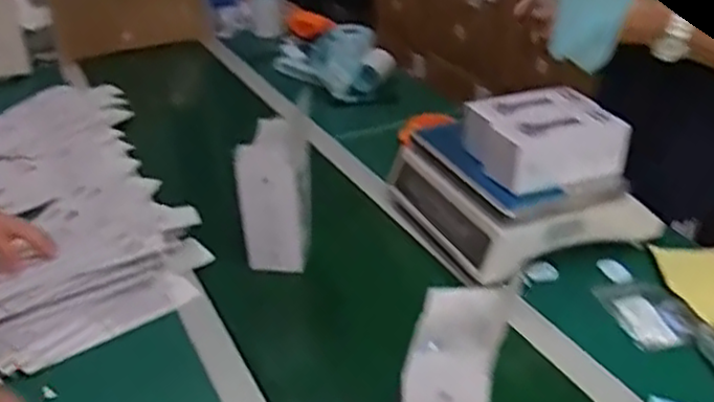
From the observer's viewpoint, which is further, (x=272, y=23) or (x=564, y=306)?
(x=272, y=23)

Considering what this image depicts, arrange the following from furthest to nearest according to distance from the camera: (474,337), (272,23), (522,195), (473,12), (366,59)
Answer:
(473,12), (272,23), (366,59), (522,195), (474,337)

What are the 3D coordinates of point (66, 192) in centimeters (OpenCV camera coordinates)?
(-47.0, -1.4, 119.8)

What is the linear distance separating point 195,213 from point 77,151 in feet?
1.05

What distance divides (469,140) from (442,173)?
0.272 ft

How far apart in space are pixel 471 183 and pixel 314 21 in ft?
2.62

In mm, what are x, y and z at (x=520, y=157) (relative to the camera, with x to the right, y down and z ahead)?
(200, -53, 905)

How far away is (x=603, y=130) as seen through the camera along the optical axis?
3.078 ft

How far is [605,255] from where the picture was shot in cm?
96.4

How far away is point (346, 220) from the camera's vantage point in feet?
3.40

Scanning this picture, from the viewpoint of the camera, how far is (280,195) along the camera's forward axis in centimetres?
92.0

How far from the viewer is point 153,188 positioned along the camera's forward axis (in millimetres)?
1205

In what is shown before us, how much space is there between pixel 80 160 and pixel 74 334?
1.398ft

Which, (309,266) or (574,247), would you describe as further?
(309,266)

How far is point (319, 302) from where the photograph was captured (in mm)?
1056

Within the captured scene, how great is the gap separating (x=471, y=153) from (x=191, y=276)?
0.42 meters

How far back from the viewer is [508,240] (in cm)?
91.0

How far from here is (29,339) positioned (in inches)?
33.94

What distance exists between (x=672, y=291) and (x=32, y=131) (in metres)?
1.06

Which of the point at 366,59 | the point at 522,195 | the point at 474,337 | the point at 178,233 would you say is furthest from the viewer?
the point at 366,59

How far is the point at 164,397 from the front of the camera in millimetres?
819

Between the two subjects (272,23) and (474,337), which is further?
(272,23)

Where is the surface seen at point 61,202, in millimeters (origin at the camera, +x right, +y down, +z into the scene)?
(-457, 2, 1142)
